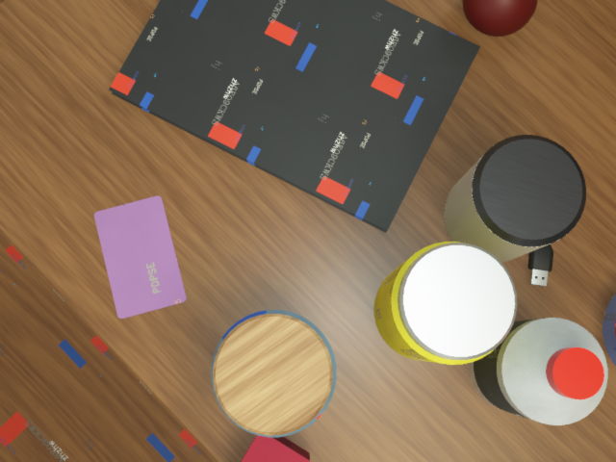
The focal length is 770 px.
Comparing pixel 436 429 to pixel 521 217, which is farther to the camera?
pixel 436 429

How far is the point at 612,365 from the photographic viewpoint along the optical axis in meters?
0.59

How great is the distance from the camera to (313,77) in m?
0.61

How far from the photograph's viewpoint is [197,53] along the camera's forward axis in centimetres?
61.0

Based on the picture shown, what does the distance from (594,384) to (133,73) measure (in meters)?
0.40

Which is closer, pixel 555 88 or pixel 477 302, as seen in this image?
pixel 477 302

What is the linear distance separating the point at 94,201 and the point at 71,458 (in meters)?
0.95

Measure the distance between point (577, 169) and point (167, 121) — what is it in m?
0.31

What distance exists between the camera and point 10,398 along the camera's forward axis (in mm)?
1417

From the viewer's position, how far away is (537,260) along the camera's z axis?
1.930 ft

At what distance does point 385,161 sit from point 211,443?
252mm

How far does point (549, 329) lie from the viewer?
48.4 centimetres

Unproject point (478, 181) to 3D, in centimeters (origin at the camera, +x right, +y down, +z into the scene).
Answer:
(11.0, -3.2, 49.5)

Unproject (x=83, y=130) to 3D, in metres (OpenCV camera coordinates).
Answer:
(-0.178, -0.080, 0.610)

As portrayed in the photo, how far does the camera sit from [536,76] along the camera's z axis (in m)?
0.62

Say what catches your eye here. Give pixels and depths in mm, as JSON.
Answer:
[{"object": "jar", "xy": [447, 304], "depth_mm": 450}, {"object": "card", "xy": [140, 257], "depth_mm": 595}]

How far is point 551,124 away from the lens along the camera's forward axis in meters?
0.61
